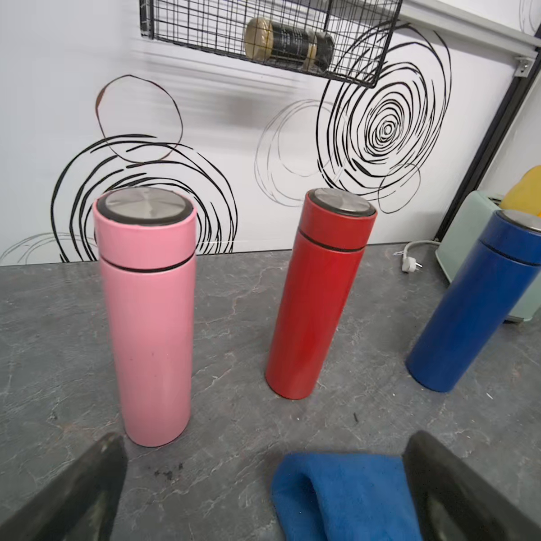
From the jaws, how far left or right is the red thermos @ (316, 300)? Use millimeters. Right by 49 millimeters.
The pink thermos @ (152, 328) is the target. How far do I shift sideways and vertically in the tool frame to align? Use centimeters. Left by 7.9 centimeters and down by 4.1 centimeters.
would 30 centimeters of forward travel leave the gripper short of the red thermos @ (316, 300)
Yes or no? No.
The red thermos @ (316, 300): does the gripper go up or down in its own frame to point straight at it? Down.
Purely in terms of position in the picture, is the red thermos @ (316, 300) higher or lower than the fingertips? Higher.
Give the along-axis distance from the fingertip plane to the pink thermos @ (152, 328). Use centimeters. About 11.2 centimeters.
